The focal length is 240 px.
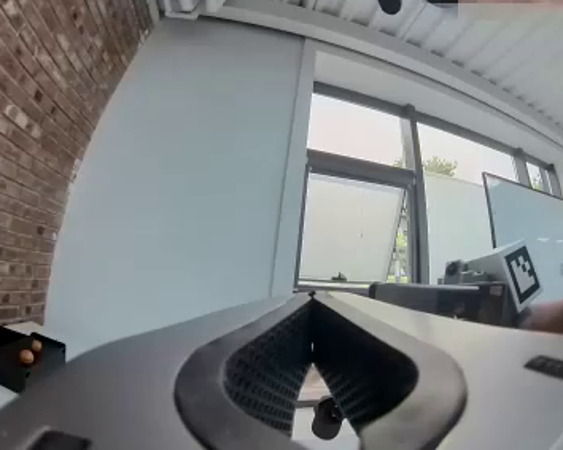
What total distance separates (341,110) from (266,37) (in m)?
0.77

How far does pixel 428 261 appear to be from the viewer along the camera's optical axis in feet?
4.76

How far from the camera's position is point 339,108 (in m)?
1.65

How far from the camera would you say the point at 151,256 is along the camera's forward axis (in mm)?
1022

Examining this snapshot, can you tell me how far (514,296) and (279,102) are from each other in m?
1.32

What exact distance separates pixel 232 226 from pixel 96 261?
0.65 m

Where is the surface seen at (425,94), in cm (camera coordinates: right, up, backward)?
(114.3, 101.1, -151.6)

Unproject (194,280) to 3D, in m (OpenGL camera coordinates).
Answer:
(-0.372, -0.245, -1.034)

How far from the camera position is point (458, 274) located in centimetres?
24.0

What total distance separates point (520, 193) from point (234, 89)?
1760 mm

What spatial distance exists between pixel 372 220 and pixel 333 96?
987 millimetres

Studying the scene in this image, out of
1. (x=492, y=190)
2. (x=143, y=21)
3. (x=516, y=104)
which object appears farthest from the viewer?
(x=516, y=104)

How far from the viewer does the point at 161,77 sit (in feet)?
3.76

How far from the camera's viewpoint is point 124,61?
1.06 metres

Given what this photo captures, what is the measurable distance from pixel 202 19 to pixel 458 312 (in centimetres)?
195.2

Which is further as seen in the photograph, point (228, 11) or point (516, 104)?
point (516, 104)

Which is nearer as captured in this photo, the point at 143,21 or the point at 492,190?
the point at 492,190

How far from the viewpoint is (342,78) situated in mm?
1540

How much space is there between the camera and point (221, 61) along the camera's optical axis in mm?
1217

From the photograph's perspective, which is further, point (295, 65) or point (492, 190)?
point (295, 65)

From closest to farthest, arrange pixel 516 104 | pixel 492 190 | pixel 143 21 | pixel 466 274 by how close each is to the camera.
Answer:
1. pixel 466 274
2. pixel 492 190
3. pixel 143 21
4. pixel 516 104

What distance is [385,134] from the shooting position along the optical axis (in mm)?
1684

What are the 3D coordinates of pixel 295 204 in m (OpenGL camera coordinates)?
(0.063, 0.097, -1.136)
